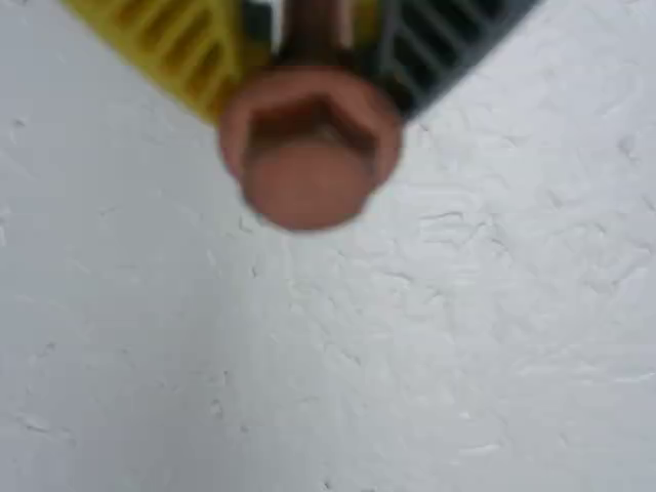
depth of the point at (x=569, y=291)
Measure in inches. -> 10.2
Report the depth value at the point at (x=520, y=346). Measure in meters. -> 0.256
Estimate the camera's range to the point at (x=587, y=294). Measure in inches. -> 10.1
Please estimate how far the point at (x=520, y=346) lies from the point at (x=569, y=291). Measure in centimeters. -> 4.1
